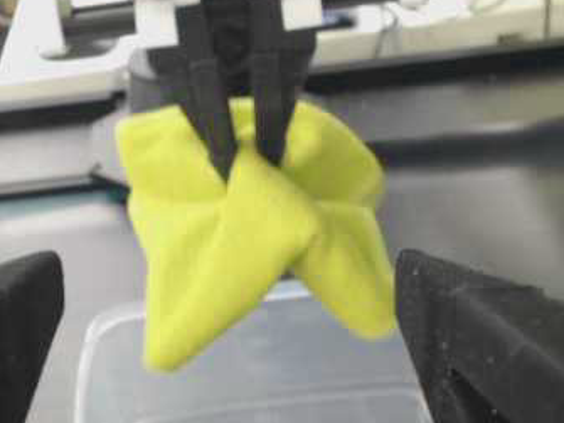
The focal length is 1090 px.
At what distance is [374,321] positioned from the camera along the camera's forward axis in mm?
377

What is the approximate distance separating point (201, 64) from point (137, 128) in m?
0.04

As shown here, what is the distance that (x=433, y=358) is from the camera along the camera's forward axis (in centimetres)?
13.7

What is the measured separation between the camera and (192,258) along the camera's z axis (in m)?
0.38

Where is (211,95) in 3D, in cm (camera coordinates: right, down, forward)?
(-2.5, -4.0, 38.1)

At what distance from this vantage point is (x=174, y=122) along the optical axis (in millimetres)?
406

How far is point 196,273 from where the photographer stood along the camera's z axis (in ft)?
1.23

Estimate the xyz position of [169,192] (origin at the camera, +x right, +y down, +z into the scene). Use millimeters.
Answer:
(-41, -7, 399)

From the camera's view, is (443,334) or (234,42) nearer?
(443,334)

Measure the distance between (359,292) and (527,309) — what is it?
0.26m

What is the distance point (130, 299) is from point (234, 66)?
271 mm

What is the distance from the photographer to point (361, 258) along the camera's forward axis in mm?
380

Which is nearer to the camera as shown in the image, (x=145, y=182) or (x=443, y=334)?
(x=443, y=334)

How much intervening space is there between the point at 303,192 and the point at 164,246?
2.07 inches

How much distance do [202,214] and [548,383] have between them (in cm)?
29.4

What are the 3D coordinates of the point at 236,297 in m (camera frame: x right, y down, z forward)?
(-0.015, 0.029, 0.369)

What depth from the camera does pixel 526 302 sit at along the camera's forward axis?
0.12m

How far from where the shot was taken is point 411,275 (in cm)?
14.5

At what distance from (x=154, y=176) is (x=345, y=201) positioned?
72 millimetres

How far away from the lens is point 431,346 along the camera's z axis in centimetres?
13.7
